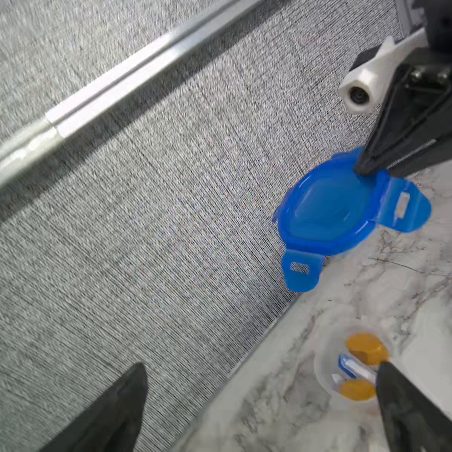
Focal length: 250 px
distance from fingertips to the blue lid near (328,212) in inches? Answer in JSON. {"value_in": 4.6}
